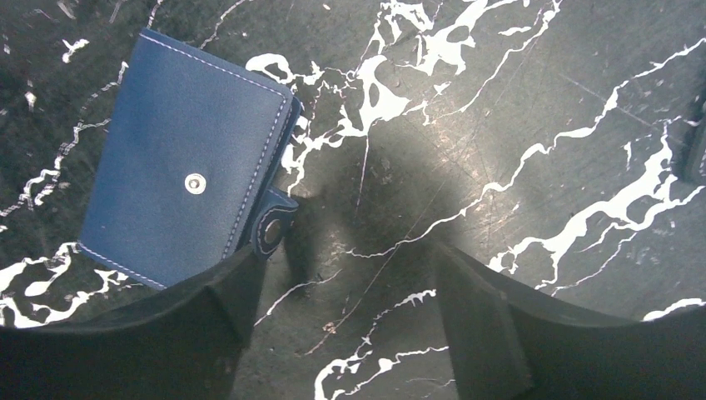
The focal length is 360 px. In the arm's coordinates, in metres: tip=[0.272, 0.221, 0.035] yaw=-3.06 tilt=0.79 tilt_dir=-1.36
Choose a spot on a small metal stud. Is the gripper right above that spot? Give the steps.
Small metal stud: at (195, 183)
Where the gripper would land: (341, 237)
Error right in the image ≈ -0.059 m
Error up in the image ≈ 0.027 m
Image right, in the arm's axes = (cos(yaw), sin(yaw)) = (cos(-3.06), sin(-3.06)) = (-0.997, -0.082)
Image up, in the arm's axes = (-sin(yaw), cos(yaw)) = (0.082, -0.997)
Move = error right × image right + error up × image up = -0.059 × (-0.997, -0.082) + 0.027 × (0.082, -0.997) = (0.061, -0.022) m
Target = tip + move = (0.272, 0.221) + (0.061, -0.022) = (0.333, 0.199) m
Length of the move = √(0.061² + (-0.022)²) = 0.065 m
Lined up (within 0.02 m)? 0.065 ≥ 0.02, so no
